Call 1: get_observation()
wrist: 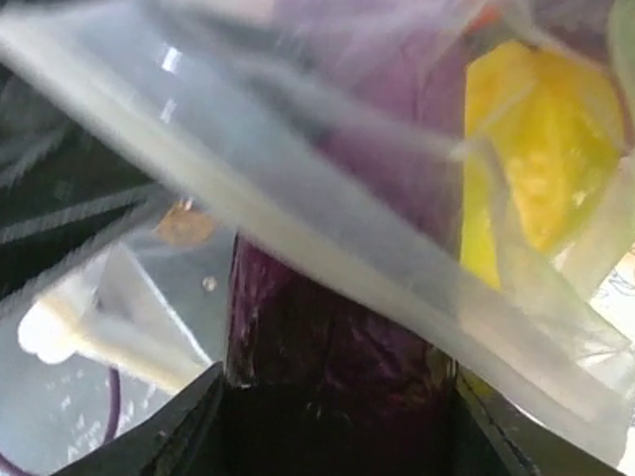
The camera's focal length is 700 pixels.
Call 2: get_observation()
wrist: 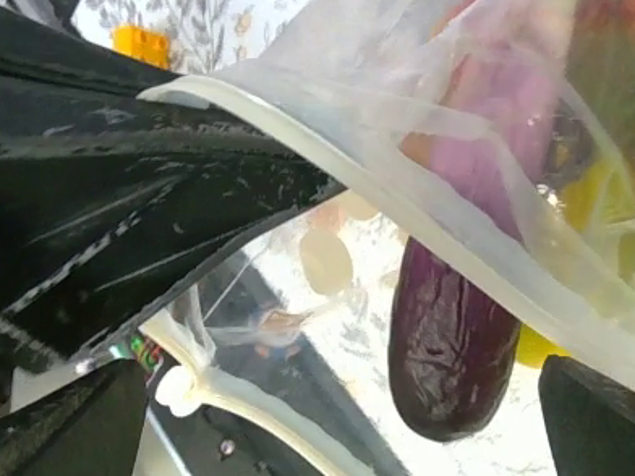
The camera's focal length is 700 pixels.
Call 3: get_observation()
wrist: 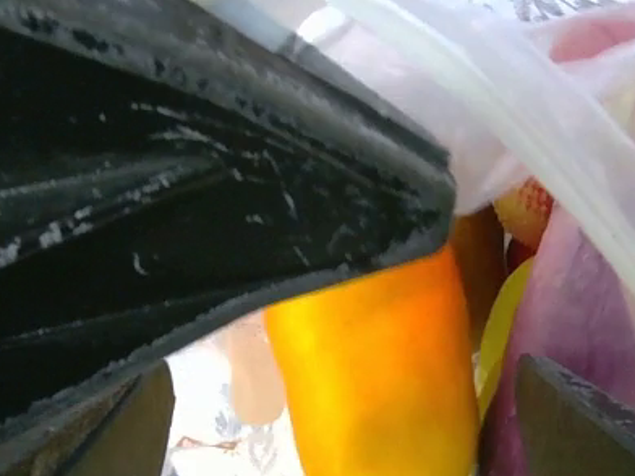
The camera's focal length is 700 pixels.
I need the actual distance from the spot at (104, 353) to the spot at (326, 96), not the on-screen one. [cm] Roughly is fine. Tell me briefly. ~4cm
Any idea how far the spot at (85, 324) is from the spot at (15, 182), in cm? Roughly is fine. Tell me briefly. Around 2cm, point to point.
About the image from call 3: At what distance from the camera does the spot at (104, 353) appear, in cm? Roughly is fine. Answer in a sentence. The camera is 8cm from the spot at (104, 353).
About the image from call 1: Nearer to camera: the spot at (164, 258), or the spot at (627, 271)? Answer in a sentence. The spot at (627, 271) is closer to the camera.
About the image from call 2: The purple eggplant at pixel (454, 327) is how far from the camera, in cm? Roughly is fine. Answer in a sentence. Its depth is about 18cm.
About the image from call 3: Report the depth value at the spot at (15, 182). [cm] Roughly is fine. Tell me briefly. Somewhere near 7cm.
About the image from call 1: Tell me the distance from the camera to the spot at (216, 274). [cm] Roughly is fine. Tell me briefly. Close to 43cm.
